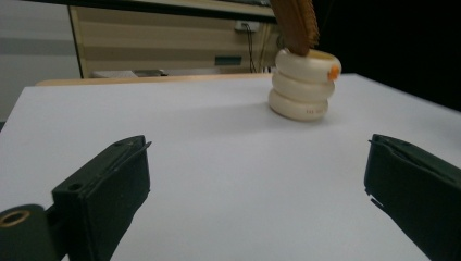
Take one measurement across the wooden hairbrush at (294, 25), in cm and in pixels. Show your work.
Actual size ≈ 5.0 cm
Edges: (280, 30), (316, 18)
Size in pixels = √((316 − 280)² + (30 − 18)²) = 38 px
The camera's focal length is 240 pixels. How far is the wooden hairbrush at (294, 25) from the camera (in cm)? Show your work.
Distance = focal length × actual size ÷ size in pixels = 240 × 5.0 ÷ 38 = 31.6 cm
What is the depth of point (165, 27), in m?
1.386
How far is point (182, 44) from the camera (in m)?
1.484
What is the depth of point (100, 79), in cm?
48.5
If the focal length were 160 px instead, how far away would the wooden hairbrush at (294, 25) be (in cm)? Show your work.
Distance = focal length × actual size ÷ size in pixels = 160 × 5.0 ÷ 38 = 21.1 cm
